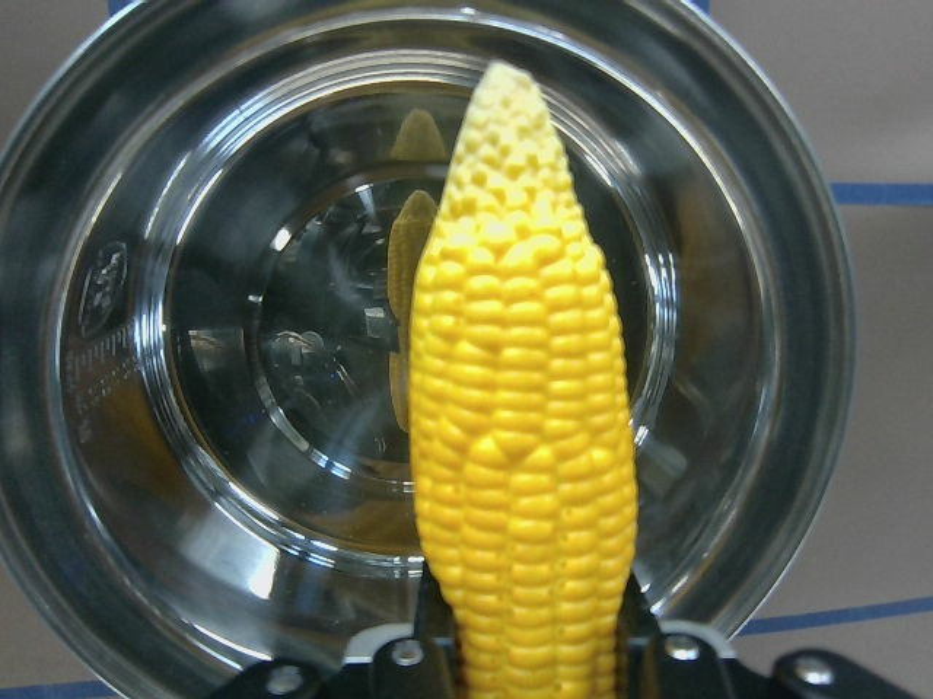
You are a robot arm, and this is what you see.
In gripper coordinates, the offset from the fingertips to the corn seen at (522,450) is 0 centimetres to the left, 5 centimetres up and 4 centimetres back.
